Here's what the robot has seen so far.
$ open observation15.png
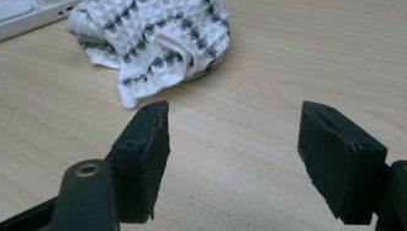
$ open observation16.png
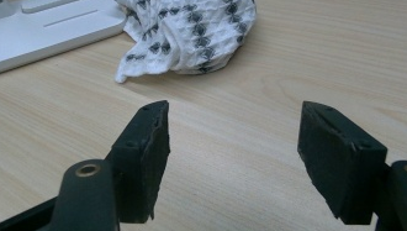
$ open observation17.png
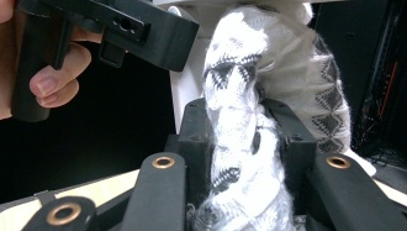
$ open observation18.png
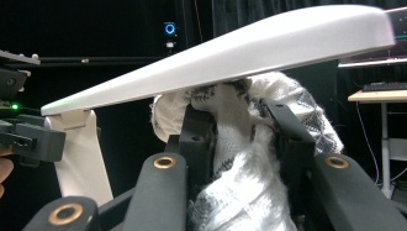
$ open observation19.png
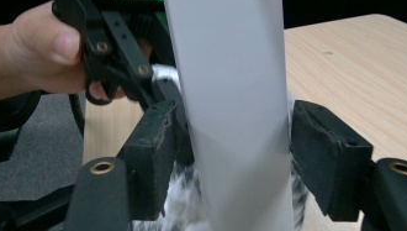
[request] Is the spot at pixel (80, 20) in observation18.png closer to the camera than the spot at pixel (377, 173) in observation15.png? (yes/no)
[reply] no
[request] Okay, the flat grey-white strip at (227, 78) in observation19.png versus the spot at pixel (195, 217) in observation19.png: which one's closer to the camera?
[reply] flat grey-white strip at (227, 78) in observation19.png
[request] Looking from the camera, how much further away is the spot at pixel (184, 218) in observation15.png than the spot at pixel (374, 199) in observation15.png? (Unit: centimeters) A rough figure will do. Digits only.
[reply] 8
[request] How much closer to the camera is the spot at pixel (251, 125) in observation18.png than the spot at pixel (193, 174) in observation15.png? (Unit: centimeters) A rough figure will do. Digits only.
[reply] 8
